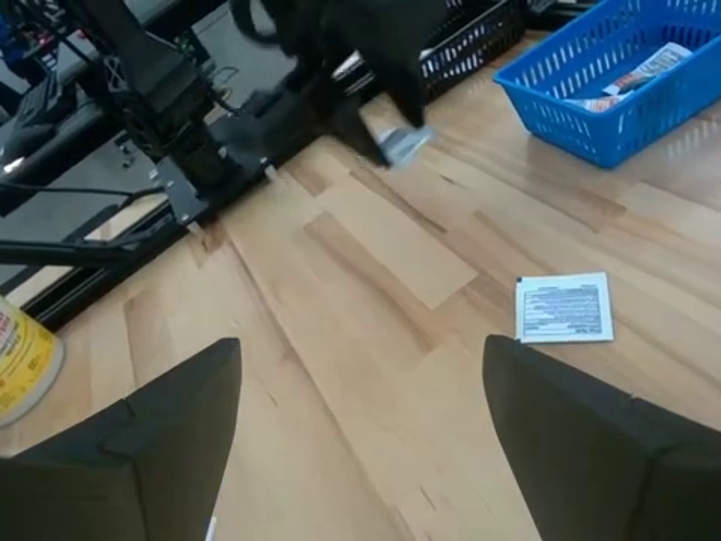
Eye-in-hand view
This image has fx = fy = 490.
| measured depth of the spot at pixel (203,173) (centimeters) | 53.1 |
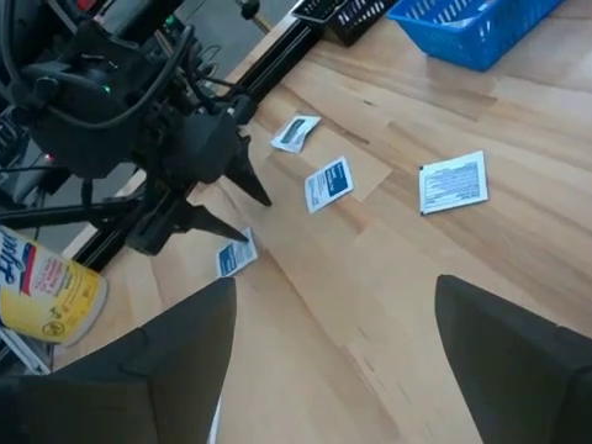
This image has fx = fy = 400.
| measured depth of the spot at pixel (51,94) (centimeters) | 25.0 |
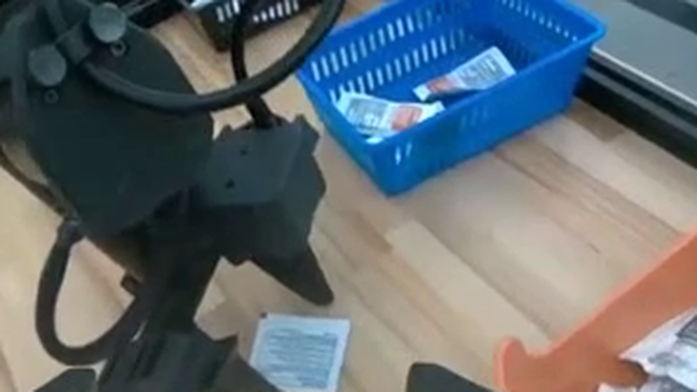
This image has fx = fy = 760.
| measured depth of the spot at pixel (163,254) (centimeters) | 32.5 |
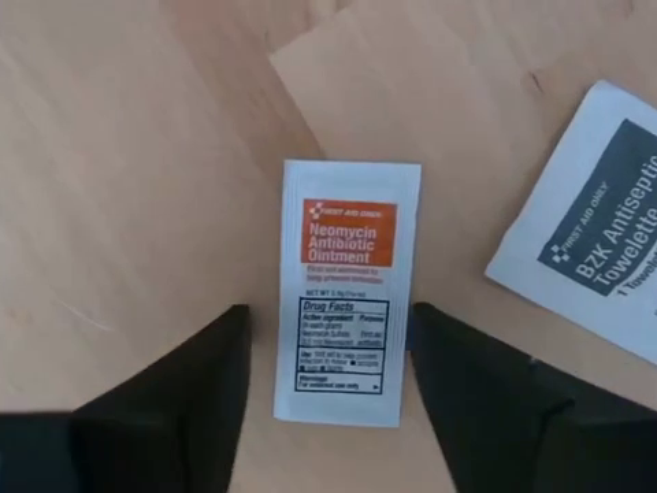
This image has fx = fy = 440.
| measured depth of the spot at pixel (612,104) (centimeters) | 10.3 |
